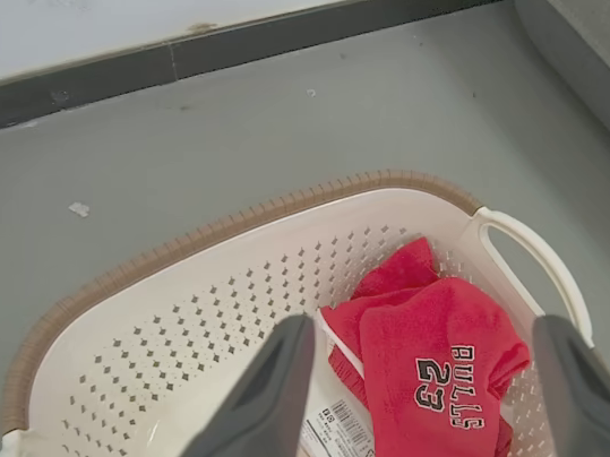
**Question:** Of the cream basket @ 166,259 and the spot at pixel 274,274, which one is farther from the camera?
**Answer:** The spot at pixel 274,274.

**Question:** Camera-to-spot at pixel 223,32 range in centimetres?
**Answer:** 58.5 cm.

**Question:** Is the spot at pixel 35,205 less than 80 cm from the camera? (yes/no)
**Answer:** Yes.

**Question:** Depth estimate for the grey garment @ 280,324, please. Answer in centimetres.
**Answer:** I can't see the grey garment here.

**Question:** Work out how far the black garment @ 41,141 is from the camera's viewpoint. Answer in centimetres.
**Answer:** I don't see any black garment in this image.

